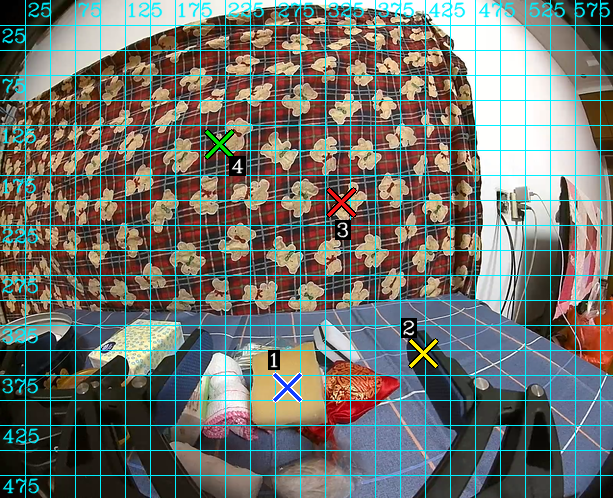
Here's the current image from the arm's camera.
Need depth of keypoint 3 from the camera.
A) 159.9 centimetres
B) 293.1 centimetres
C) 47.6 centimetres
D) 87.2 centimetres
C
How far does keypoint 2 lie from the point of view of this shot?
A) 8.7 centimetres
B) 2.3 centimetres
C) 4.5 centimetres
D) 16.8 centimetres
A
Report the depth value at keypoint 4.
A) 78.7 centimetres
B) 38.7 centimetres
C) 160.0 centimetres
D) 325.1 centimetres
B
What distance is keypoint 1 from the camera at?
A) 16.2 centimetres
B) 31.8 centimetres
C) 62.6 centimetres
A
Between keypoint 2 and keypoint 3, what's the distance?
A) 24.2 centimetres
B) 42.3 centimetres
B
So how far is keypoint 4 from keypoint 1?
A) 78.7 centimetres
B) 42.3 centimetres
B
